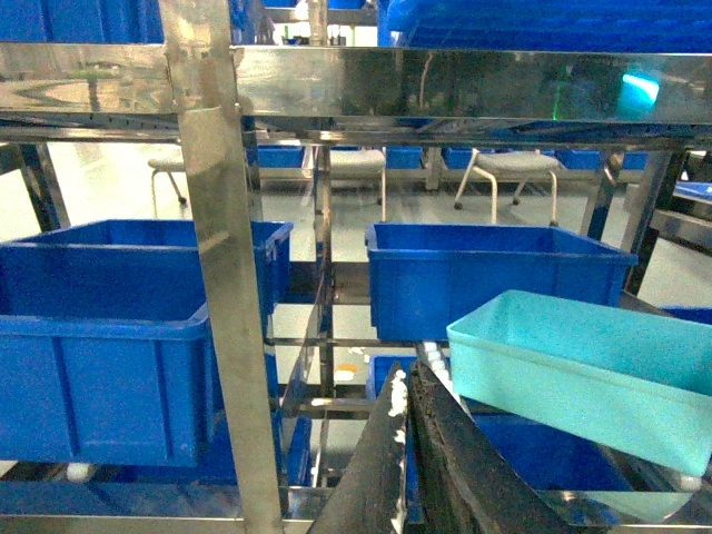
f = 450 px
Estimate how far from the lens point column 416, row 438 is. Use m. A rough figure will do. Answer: 0.09
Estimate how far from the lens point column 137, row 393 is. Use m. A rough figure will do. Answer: 0.45
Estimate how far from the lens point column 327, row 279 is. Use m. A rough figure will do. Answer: 1.12
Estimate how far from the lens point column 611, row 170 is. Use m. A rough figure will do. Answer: 1.02
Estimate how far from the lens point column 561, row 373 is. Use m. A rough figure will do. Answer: 0.55
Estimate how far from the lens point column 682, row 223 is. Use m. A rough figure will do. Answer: 0.93
